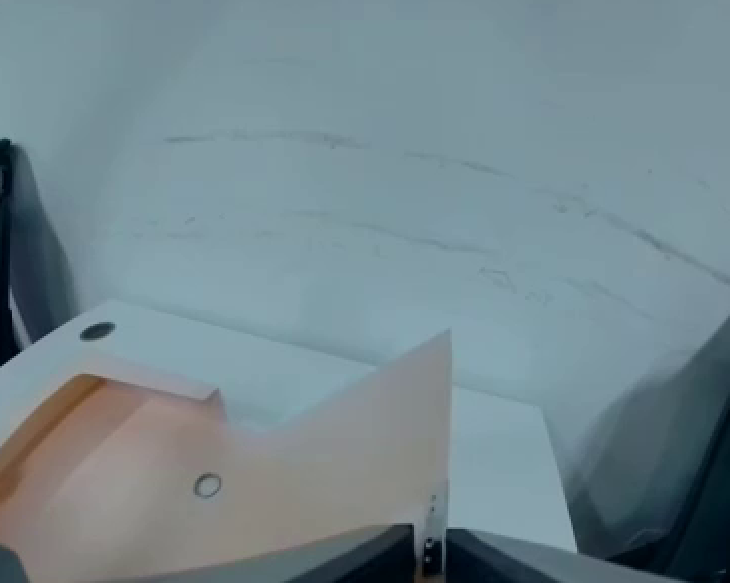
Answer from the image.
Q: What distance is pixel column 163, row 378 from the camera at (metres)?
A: 0.323
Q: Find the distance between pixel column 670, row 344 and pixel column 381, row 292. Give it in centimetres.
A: 49.0
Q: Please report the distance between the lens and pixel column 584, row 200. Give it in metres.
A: 0.344
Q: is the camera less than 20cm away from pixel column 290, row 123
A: No
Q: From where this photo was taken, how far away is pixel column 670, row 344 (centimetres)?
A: 34.2
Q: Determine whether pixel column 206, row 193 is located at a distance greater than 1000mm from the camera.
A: No
